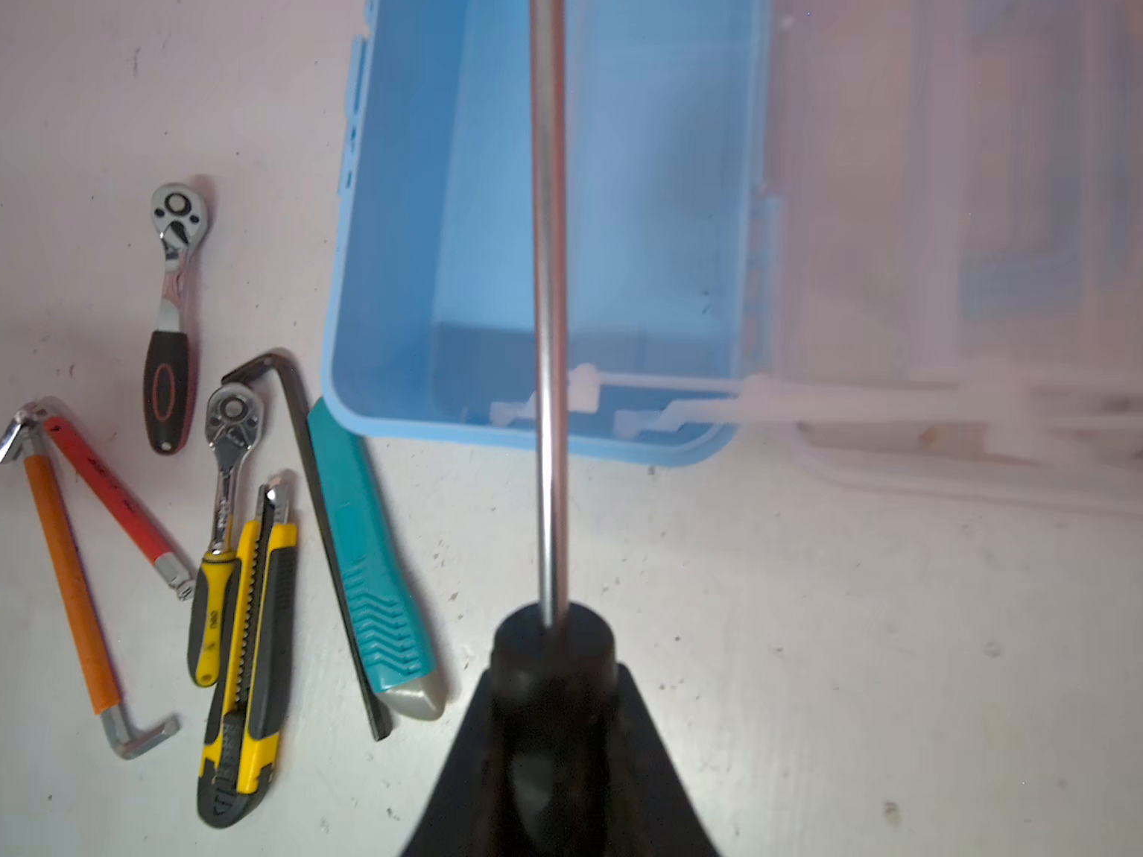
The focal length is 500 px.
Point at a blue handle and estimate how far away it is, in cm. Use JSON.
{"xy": [390, 631], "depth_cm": 23.8}
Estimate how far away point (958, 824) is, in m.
0.19
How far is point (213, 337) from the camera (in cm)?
30.3
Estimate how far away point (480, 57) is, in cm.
27.1
